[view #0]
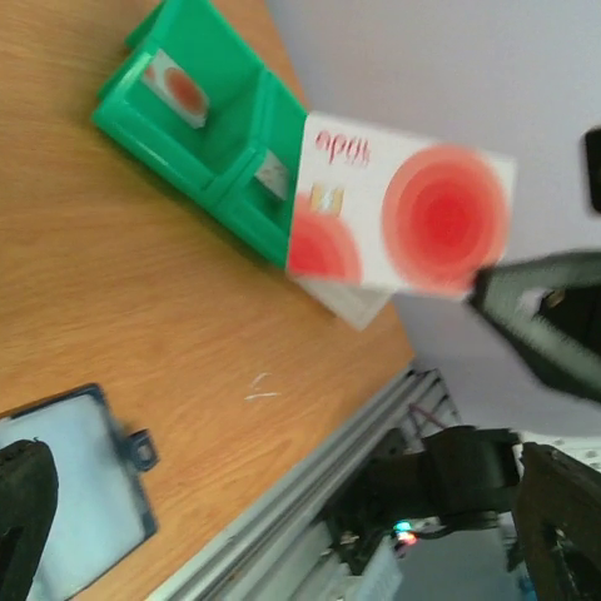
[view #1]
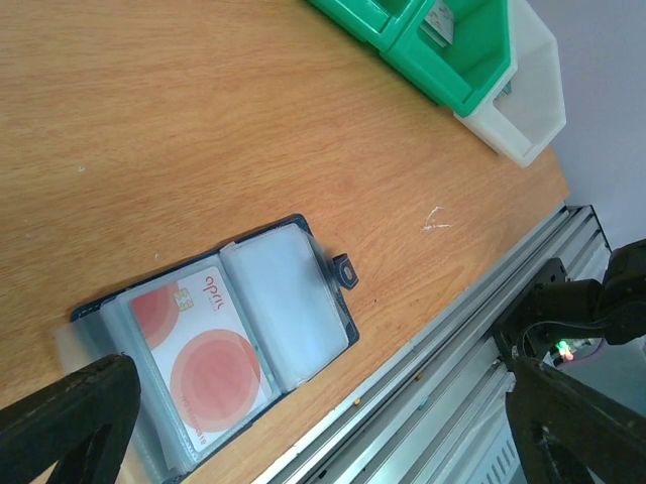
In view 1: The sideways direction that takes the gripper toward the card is left.
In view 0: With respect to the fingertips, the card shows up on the right side of the frame.
